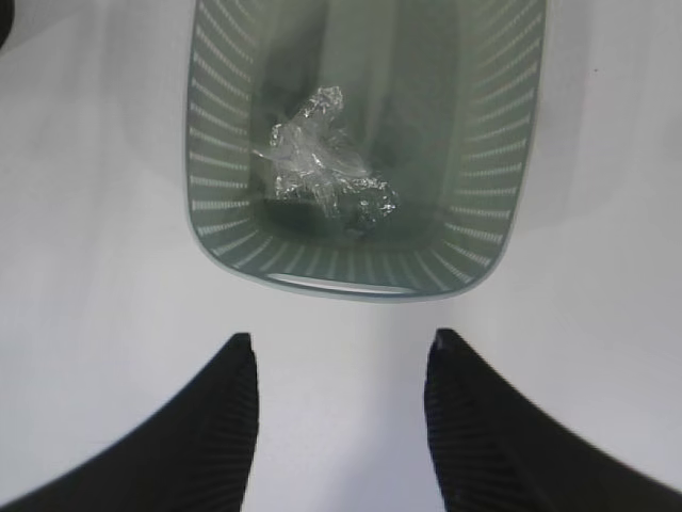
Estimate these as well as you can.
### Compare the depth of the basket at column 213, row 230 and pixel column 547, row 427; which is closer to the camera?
pixel column 547, row 427

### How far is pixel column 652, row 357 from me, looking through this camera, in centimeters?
32.8 cm

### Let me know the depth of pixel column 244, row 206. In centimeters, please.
30.9 cm

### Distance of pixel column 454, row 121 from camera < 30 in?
yep

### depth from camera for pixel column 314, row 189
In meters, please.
0.306 m

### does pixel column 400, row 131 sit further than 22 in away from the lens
nope

